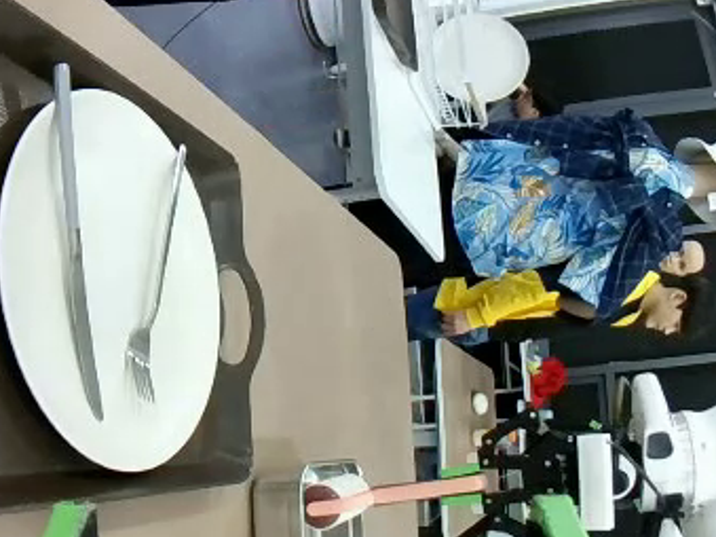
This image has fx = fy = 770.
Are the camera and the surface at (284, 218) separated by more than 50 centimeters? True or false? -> true
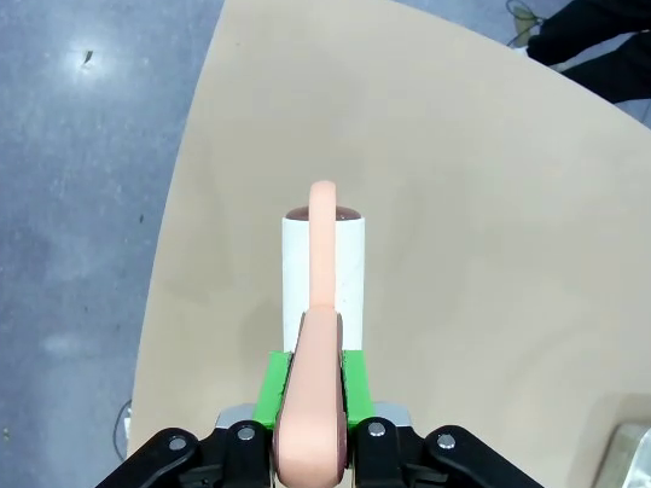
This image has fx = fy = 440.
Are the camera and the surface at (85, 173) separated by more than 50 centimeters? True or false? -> true
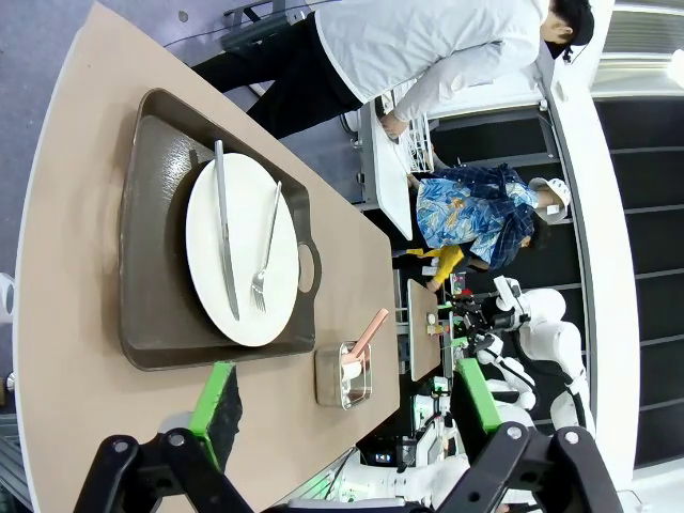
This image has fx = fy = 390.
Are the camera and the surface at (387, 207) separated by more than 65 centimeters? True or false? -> true
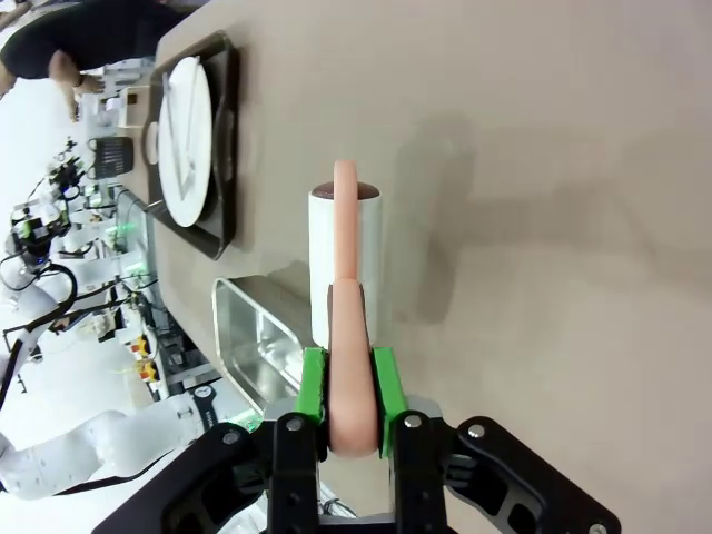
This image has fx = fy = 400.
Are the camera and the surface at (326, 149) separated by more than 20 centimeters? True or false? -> true
